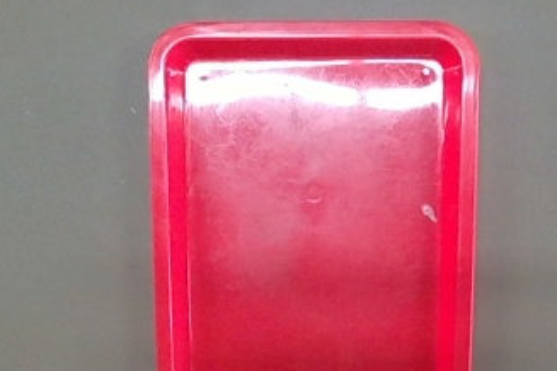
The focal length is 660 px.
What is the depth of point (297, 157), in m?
0.56
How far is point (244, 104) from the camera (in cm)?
55.8
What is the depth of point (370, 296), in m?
0.58
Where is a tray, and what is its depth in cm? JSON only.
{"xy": [317, 143], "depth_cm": 56.1}
